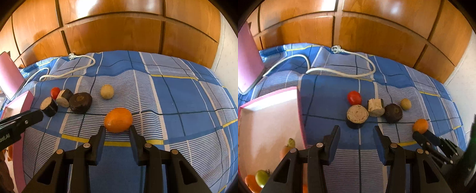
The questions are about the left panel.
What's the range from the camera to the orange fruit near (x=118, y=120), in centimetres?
Approximately 11.0 centimetres
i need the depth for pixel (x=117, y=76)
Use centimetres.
Approximately 19.8 centimetres
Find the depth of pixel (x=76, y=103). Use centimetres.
Approximately 14.1 centimetres
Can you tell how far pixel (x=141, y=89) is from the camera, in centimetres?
Approximately 15.7 centimetres
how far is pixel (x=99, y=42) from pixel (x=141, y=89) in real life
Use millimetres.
Approximately 268 millimetres
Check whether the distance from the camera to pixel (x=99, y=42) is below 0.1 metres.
Nope
